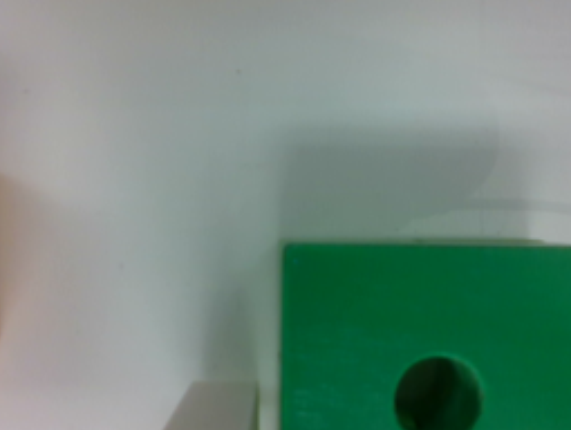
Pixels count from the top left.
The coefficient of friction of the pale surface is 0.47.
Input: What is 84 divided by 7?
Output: 84 divided by 7 is 12.
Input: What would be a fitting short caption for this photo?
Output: Green block on a pale surface
Input: What's the range from the camera to the spot at (556,410) (cm)? Leave out the unit.
Output: 11.3
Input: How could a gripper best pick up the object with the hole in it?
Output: Grip it by opposite flat sides
Input: I want to know how far the green block @ (437,366) is from the camera. (in cm) Leave out the unit.
Output: 13.0
Input: Looking at this photo, would you say the spot at (363,251) is nearer to the camera than the spot at (36,352)? Write 1 for yes and 0 for no.
Output: 1
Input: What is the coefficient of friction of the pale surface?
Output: 0.47
Input: Looking at this photo, is the spot at (384,341) or the spot at (135,23) farther from where the picture was taken?
Output: spot at (135,23)
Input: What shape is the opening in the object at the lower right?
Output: Round
